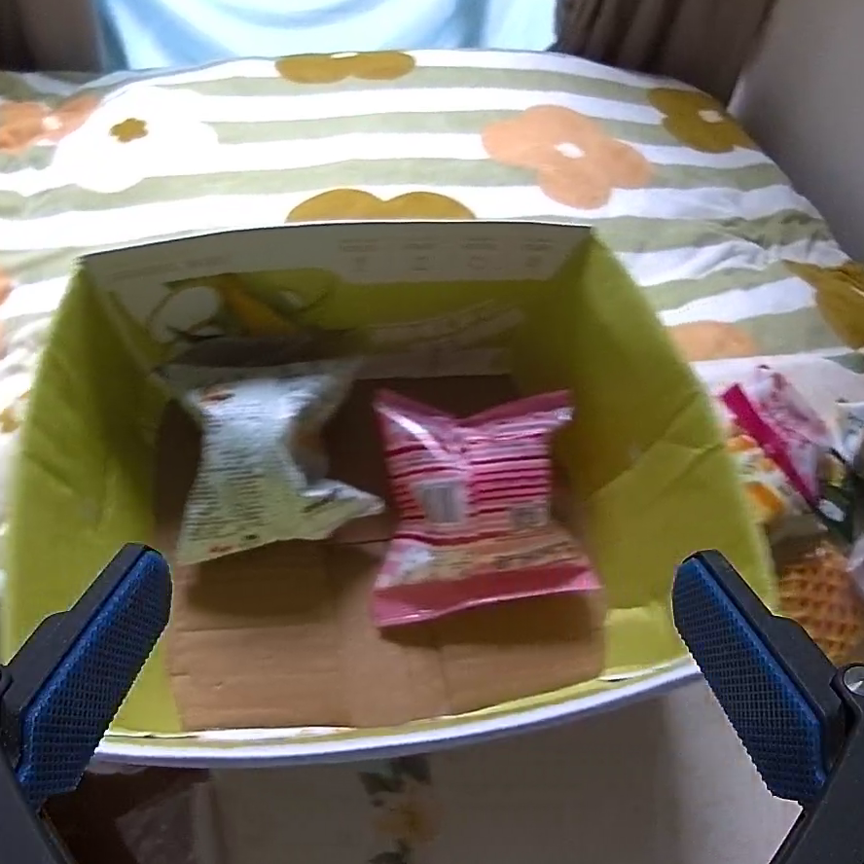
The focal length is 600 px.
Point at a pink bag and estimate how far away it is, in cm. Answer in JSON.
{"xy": [475, 539], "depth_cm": 29.5}
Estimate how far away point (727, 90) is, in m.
1.250
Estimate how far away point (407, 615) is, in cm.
30.1
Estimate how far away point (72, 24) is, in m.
1.020
